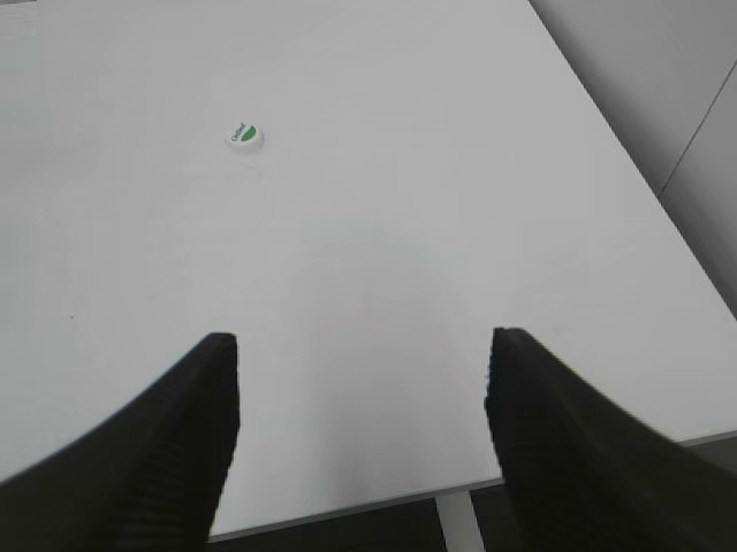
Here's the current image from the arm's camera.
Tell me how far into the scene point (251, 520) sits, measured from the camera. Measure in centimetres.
31.7 centimetres
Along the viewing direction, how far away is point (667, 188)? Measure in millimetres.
479 millimetres
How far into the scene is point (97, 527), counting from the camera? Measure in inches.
2.4 inches
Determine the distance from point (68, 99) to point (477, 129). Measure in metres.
0.376 metres
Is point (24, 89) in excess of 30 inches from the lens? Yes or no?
no
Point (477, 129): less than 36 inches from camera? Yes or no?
yes
